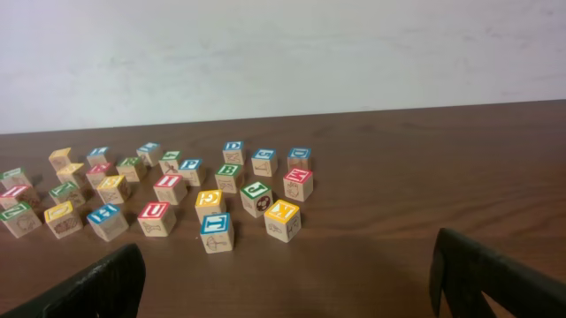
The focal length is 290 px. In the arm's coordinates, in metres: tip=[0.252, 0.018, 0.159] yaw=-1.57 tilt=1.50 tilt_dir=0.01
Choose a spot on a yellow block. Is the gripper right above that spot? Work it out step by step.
Yellow block: pixel (59, 210)
Going straight down, the gripper lands: below the image
Error right in the image ≈ -0.298 m
Error up in the image ≈ 0.216 m
Image right, in the arm's axes = (cos(yaw), sin(yaw)) = (cos(-1.57), sin(-1.57)) = (0.001, -1.000)
Image up, in the arm's axes = (-sin(yaw), cos(yaw)) = (1.000, 0.001)
Move = error right × image right + error up × image up = -0.298 × (0.001, -1.000) + 0.216 × (1.000, 0.001) = (0.216, 0.298) m
Target = tip + move = (0.252, 0.018) + (0.216, 0.298) = (0.468, 0.316) m
Distance to move = √(0.216² + 0.298²) = 0.368 m
Lined up (within 0.02 m)? 0.368 ≥ 0.02, so no
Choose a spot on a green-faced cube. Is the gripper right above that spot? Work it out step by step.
Green-faced cube: pixel (256, 193)
Going straight down, the gripper lands: below the image
Error right in the image ≈ -0.043 m
Error up in the image ≈ 0.221 m
Image right, in the arm's axes = (cos(yaw), sin(yaw)) = (cos(-1.57), sin(-1.57)) = (0.001, -1.000)
Image up, in the arm's axes = (-sin(yaw), cos(yaw)) = (1.000, 0.001)
Move = error right × image right + error up × image up = -0.043 × (0.001, -1.000) + 0.221 × (1.000, 0.001) = (0.221, 0.043) m
Target = tip + move = (0.252, 0.018) + (0.221, 0.043) = (0.473, 0.061) m
Distance to move = √(0.221² + 0.043²) = 0.225 m
Lined up (within 0.02 m)? 0.225 ≥ 0.02, so no
